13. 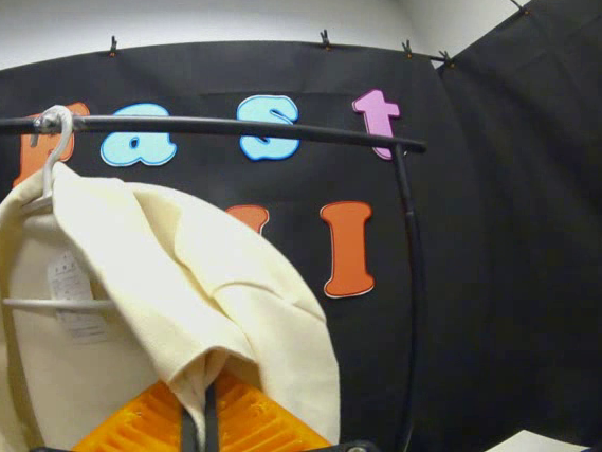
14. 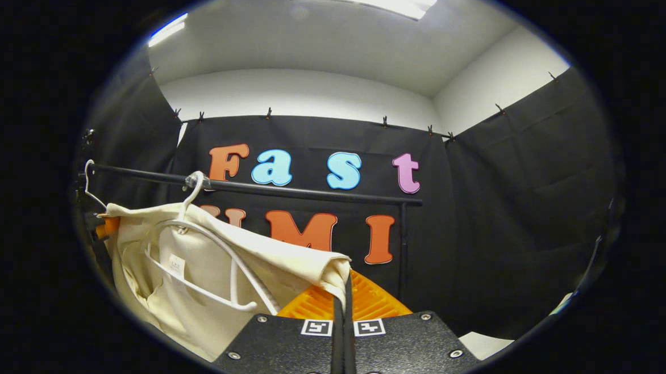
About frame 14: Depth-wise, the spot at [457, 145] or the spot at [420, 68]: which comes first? the spot at [457, 145]
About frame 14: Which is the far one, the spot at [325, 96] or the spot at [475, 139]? the spot at [325, 96]
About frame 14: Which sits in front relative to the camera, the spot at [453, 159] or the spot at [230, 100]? the spot at [453, 159]
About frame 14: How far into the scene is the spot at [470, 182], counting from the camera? 0.97 m
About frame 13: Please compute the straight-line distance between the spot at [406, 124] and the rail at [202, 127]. 1.06 m
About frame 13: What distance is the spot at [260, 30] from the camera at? 1.78 m
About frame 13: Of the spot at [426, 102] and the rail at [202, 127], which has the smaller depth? the rail at [202, 127]
